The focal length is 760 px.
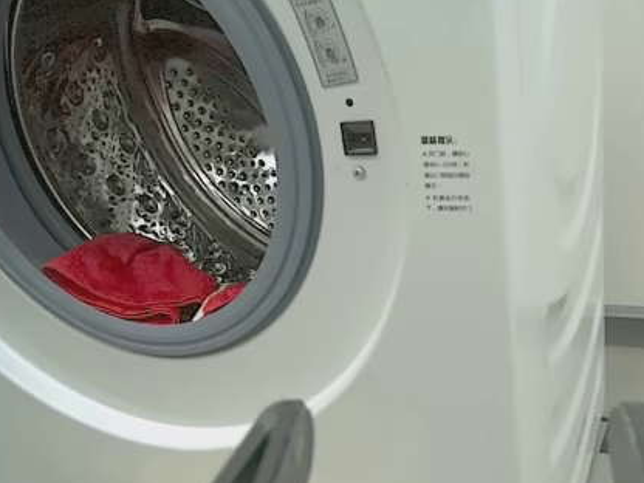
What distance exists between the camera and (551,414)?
0.57 meters

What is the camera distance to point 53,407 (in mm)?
665

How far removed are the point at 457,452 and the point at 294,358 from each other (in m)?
0.14

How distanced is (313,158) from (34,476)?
1.402ft

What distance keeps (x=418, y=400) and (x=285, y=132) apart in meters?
0.19

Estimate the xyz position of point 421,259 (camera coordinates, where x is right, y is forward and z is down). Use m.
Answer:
(0.060, 0.473, 0.010)

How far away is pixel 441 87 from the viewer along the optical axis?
43.5 centimetres

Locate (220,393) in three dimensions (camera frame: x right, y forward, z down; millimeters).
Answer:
(-81, 602, 118)

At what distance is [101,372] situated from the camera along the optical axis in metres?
0.65

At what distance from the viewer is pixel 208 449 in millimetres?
605

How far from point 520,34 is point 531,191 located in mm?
93

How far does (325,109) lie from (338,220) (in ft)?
0.22

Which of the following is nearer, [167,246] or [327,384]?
[327,384]

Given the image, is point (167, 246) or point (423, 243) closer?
point (423, 243)

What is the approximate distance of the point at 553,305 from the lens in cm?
56.6

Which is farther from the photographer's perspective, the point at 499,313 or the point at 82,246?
the point at 82,246

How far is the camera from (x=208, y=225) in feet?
2.29

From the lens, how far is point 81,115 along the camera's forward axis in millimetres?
713

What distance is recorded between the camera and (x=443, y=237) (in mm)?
463

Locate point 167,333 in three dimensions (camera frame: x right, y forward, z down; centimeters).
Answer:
(-11.9, 60.3, 7.1)

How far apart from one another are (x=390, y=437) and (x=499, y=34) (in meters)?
0.27
